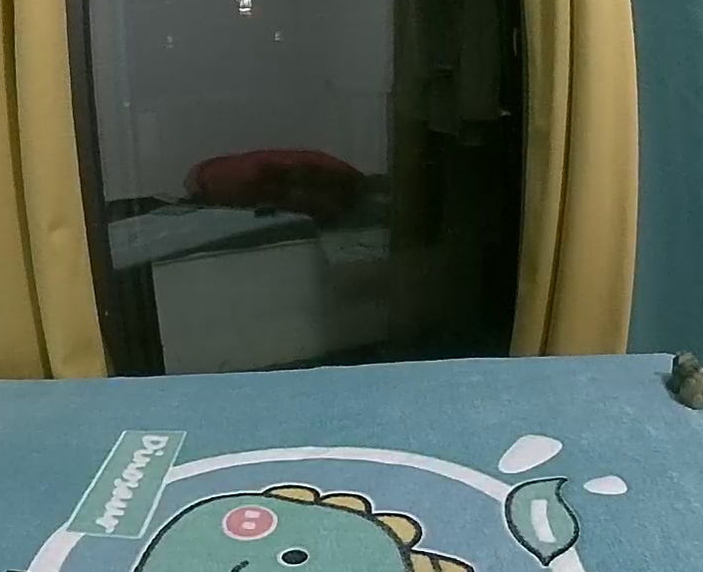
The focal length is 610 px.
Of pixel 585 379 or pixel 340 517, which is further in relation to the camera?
pixel 585 379

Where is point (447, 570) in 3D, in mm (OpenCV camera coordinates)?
(55, 152, 306)

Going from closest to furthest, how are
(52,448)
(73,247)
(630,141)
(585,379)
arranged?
(52,448)
(585,379)
(73,247)
(630,141)

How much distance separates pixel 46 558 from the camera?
1.024 ft

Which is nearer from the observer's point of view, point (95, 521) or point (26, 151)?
point (95, 521)

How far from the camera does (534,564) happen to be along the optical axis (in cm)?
30.5

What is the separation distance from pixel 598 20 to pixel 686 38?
25.2cm

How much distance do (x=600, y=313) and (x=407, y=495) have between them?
67.5 cm

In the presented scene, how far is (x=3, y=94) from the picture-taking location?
62.8cm

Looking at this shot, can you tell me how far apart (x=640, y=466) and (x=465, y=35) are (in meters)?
1.014

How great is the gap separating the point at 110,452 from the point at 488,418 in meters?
0.289

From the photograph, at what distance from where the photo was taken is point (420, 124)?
1284 mm

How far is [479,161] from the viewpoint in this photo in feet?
3.925

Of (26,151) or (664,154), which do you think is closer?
(26,151)

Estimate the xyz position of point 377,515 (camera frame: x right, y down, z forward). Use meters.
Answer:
(0.017, 0.137, 0.353)

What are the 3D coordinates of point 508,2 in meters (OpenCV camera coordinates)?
(0.296, -0.544, 1.052)

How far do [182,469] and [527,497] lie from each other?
23.3cm

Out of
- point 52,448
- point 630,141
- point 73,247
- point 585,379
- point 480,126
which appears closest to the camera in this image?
point 52,448

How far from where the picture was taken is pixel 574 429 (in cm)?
43.5

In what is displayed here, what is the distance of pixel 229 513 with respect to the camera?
358 millimetres

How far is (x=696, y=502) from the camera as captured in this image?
33.3cm

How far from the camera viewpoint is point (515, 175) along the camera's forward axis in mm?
1101

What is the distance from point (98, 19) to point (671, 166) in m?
0.962
